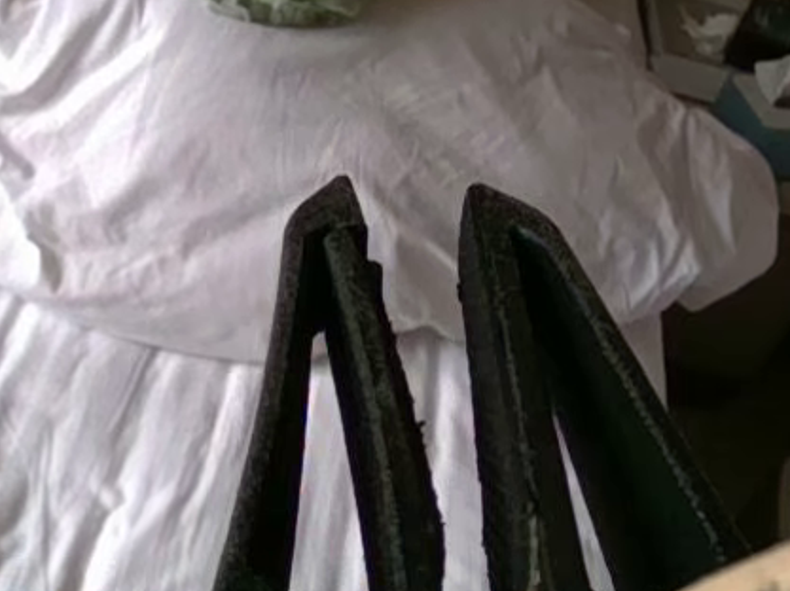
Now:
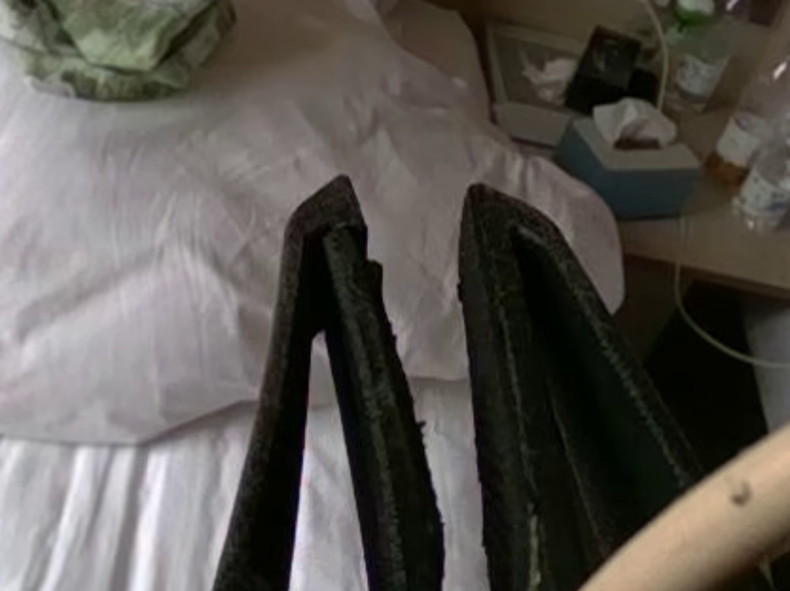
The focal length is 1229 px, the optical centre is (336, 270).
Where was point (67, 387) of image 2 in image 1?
[225, 304]
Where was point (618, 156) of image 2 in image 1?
[778, 114]
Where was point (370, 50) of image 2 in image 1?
out of view
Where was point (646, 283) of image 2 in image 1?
out of view
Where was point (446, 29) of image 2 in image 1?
out of view
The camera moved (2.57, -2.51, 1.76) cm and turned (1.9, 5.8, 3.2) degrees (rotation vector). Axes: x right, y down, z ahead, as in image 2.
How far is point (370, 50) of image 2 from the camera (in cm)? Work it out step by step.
In image 1: out of view, so can't triangulate
Depth ~ 117.2 cm
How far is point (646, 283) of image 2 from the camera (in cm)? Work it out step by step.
In image 1: out of view, so can't triangulate
Depth ~ 172.3 cm
